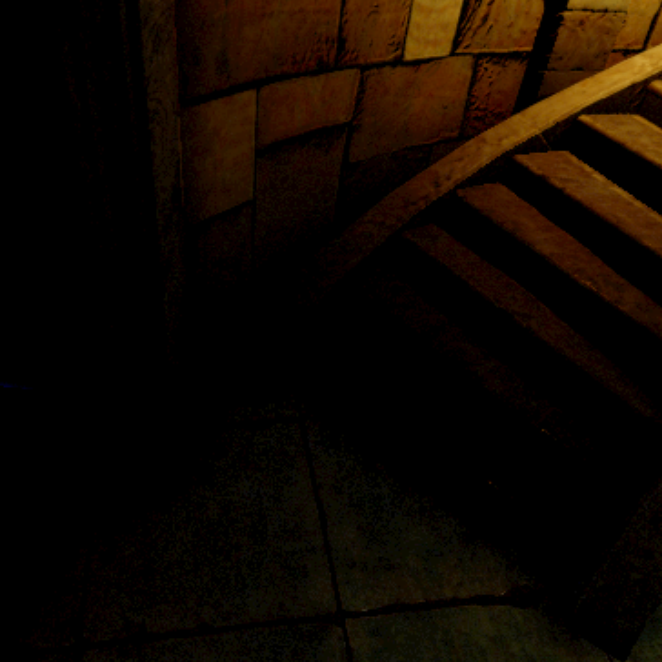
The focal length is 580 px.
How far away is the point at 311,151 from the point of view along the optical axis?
11.4ft

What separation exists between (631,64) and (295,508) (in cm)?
362

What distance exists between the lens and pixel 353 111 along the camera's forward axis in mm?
3531

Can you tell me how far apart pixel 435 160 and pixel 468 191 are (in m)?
0.45

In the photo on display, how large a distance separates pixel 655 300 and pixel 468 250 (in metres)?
1.09

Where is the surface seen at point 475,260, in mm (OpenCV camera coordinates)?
(895, -459, 3747)

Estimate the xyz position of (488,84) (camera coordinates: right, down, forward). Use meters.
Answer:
(1.06, -1.70, 4.01)

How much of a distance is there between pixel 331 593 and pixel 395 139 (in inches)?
110

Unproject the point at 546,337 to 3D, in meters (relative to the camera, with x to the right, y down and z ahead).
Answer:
(1.15, 0.02, 3.26)

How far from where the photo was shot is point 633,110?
160 inches

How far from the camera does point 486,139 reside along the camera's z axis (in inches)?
159

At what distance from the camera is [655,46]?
4.06 metres

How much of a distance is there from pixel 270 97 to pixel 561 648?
294cm

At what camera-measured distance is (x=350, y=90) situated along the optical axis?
341cm

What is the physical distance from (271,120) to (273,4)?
581mm

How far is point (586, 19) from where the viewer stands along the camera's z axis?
379cm

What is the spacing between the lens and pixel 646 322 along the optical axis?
3070mm

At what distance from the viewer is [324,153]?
3560 mm
